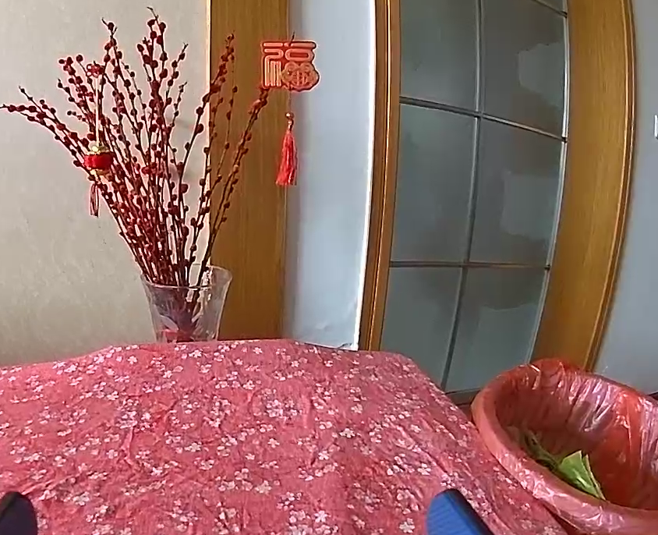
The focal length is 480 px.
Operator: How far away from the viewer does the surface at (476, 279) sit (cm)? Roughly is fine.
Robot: Maybe 168 centimetres.
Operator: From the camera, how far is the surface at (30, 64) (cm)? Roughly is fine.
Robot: The camera is 76 centimetres from the surface at (30, 64).
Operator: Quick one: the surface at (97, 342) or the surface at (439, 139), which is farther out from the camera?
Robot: I think the surface at (439, 139).
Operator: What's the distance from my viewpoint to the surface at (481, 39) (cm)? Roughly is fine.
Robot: Depth: 145 centimetres.
